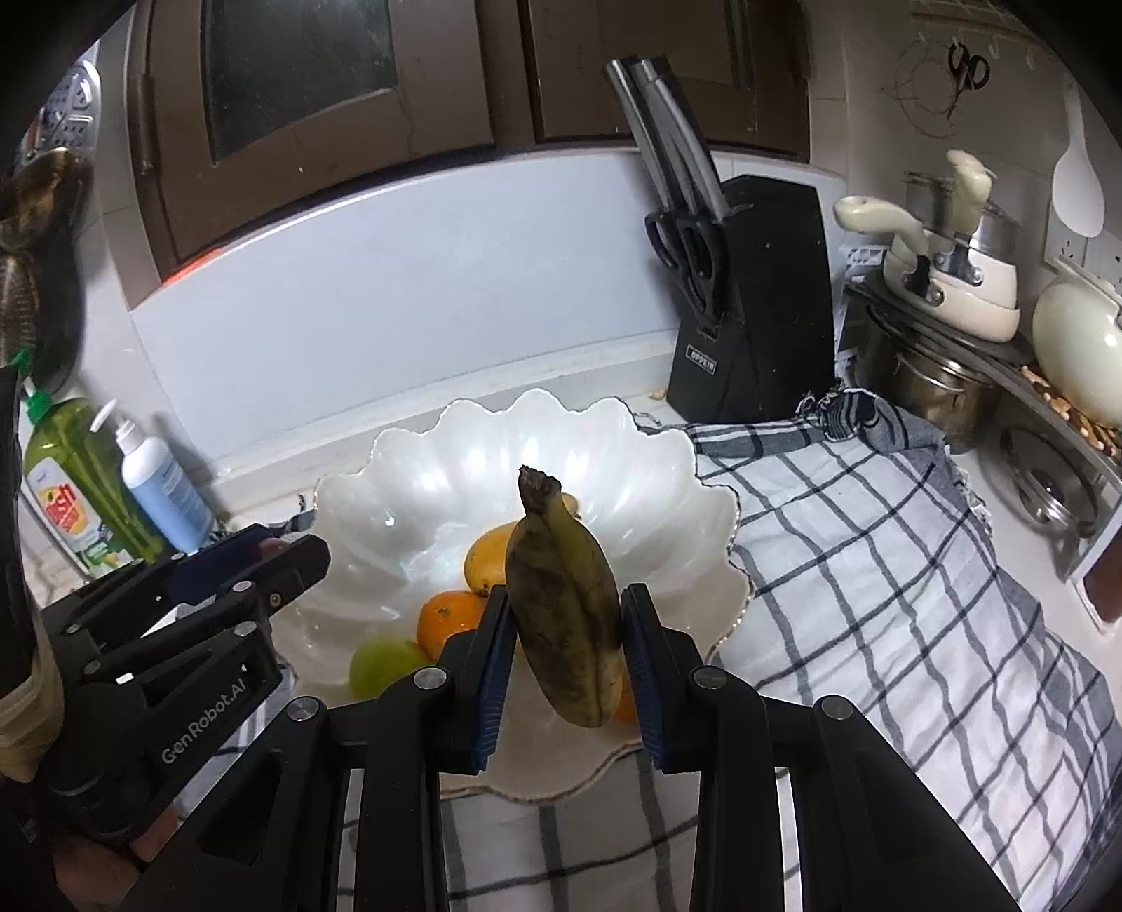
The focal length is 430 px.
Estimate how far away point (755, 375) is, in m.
0.336
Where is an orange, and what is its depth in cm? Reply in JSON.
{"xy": [449, 612], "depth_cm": 22.2}
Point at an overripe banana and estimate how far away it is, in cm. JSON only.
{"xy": [562, 593], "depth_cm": 9.8}
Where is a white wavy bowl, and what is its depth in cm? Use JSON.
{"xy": [399, 524], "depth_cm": 31.2}
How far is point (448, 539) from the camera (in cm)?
31.4
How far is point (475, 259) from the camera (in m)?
0.324
